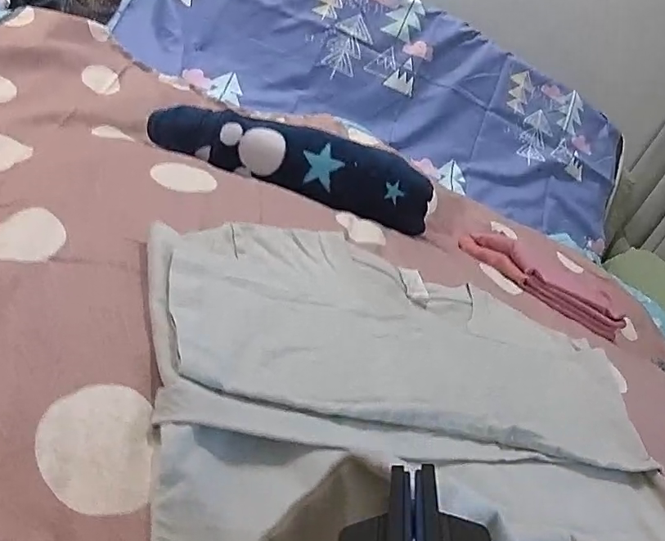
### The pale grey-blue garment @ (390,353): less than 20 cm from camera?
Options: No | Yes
No

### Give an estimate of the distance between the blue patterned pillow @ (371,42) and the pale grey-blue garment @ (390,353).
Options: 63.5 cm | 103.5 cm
103.5 cm

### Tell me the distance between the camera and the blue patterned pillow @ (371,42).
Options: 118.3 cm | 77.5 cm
118.3 cm

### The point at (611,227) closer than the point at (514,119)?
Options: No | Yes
No

